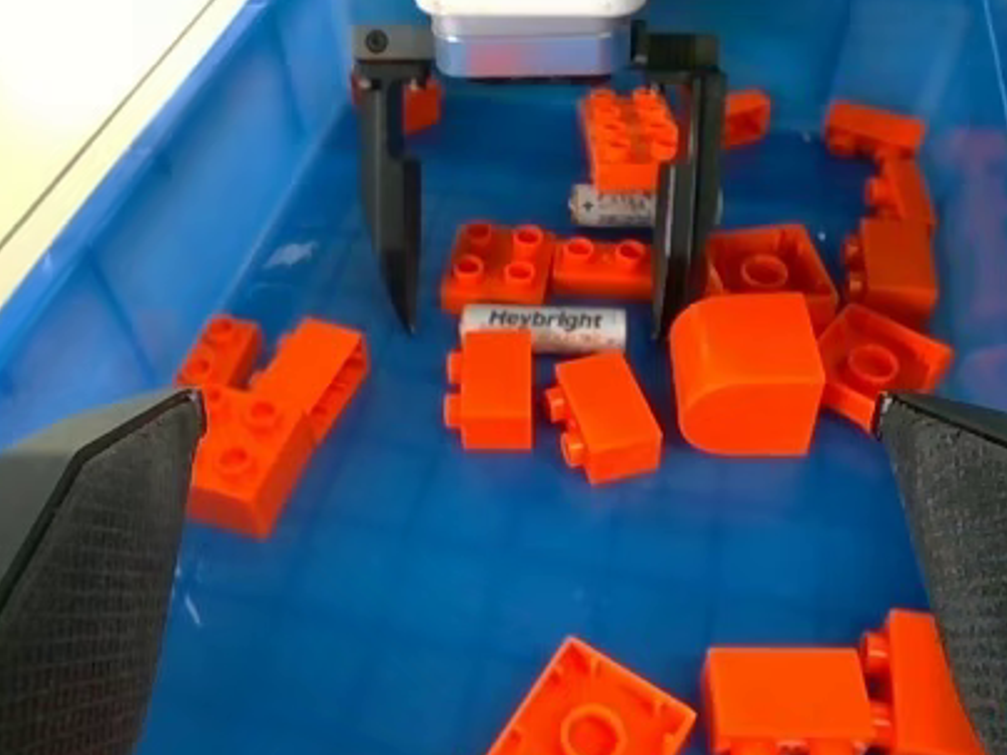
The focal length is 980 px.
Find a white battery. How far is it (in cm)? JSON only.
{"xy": [559, 330], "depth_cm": 26.1}
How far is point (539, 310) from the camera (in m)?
0.264
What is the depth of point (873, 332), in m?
0.254
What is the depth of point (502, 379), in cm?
24.6
